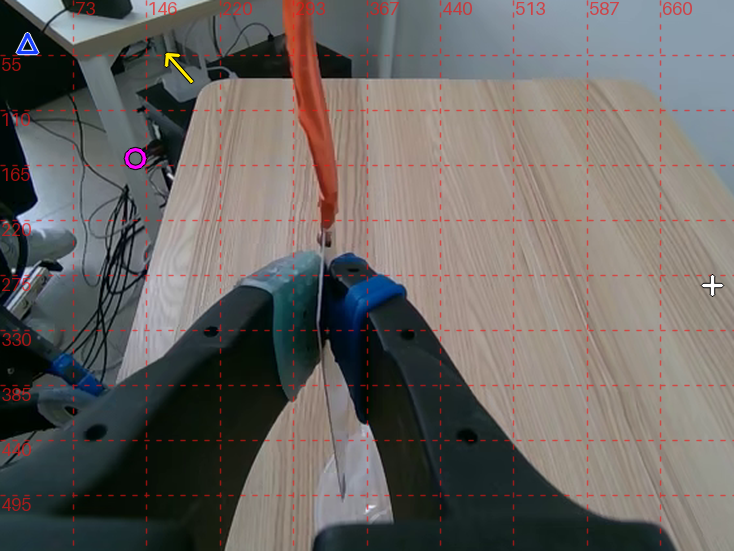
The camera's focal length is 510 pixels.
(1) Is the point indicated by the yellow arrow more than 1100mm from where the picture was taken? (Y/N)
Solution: Y
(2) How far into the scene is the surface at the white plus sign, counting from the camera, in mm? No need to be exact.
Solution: 457mm
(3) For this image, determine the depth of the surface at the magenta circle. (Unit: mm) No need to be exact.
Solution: 878mm
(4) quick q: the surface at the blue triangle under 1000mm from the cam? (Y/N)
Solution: N
